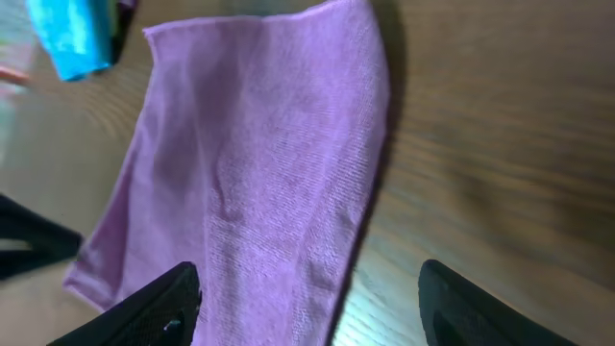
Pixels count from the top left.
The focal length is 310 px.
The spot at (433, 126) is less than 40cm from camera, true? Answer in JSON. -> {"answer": true}
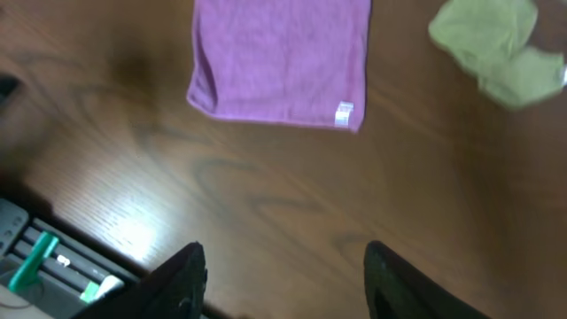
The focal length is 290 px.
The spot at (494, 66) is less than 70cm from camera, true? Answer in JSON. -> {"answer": true}
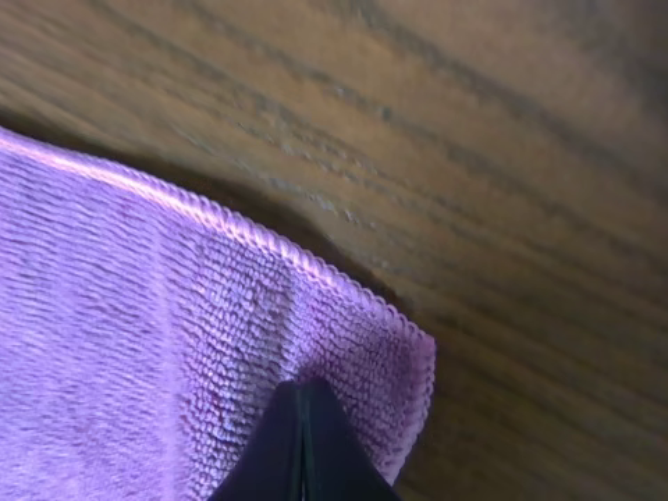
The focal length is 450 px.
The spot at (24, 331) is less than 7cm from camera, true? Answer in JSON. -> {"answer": false}
